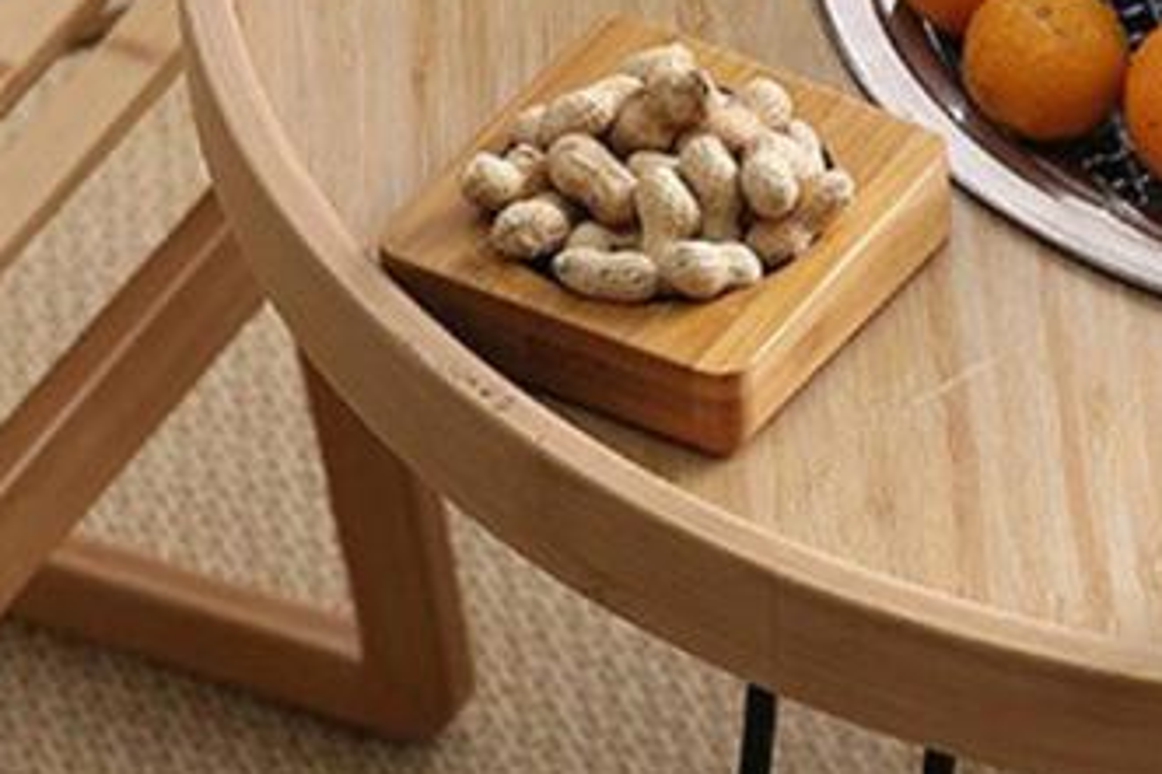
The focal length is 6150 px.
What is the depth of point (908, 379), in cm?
151.8
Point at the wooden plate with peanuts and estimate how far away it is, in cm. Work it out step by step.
Pixel: (673, 229)
Opposite edges: (379, 250), (946, 208)
Apparent size = √((946 − 379)² + (250 − 208)²) = 569 px
Physical size ≈ 14.0 cm
Depth = focal length × physical size / apparent size = 6150 × 14.0 / 569 = 151.3 cm
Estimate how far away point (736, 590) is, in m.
1.460
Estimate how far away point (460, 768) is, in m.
2.145
